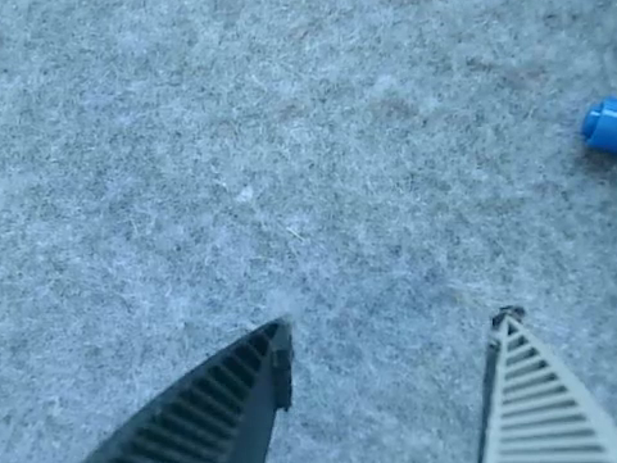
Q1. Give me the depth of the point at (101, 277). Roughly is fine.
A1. about 18 cm

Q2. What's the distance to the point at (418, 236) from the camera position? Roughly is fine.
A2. about 16 cm

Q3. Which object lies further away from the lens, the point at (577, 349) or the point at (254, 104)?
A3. the point at (254, 104)

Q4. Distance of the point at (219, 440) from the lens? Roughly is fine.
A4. about 9 cm

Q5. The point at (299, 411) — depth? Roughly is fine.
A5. about 15 cm

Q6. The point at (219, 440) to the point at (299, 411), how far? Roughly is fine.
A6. about 6 cm

